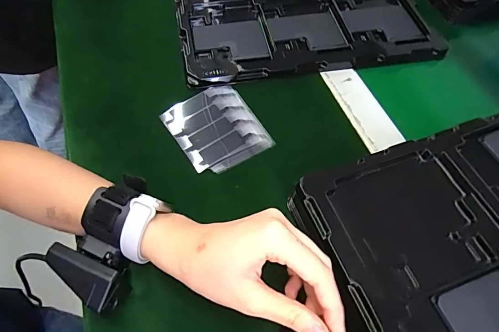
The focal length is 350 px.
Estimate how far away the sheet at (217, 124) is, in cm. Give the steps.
Endpoints: (193, 96), (240, 163)
True span: about 9.1 cm
Apparent span = sqrt((240 - 193)^2 + (163 - 96)^2) = 82 px
Distance from the camera = focal length * true span / apparent span = 350 * 9.1 / 82 = 38.8 cm
